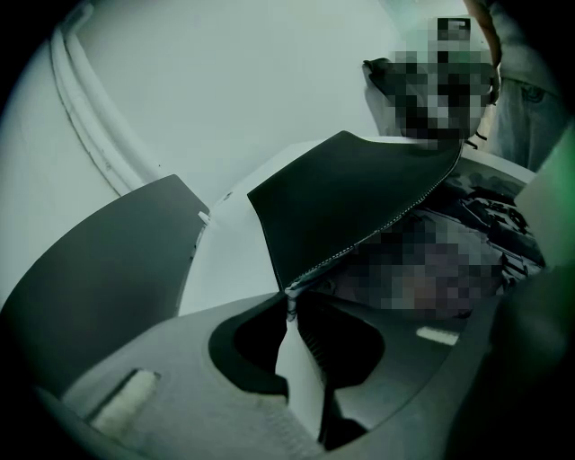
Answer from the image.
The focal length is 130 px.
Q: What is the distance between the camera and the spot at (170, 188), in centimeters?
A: Its depth is about 39.9 cm.
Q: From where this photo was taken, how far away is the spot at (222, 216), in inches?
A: It's 18.4 in away.
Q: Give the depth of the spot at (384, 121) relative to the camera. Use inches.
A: 39.6 in.
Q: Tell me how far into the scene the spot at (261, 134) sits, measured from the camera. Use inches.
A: About 29.3 in from the camera.
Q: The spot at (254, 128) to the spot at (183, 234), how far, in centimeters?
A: Somewhere around 73.8 cm.
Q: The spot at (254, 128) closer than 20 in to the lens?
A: No
